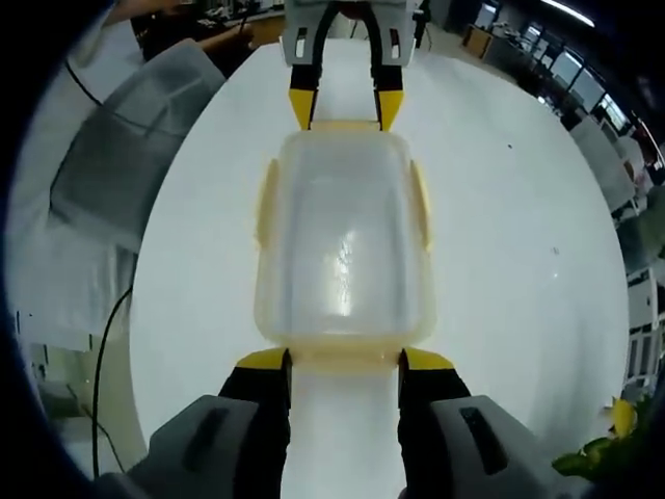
line length the surface at (473, 183) to the white table at pixel (520, 259)	12cm
the surface at (249, 127) z-depth	27cm
nearer the camera, the surface at (163, 232) or the surface at (473, 183)	The surface at (163, 232)
distant one of the surface at (206, 134), the white table at pixel (520, 259)	The surface at (206, 134)
the surface at (171, 373) depth	16cm
range to the surface at (375, 112)	28cm
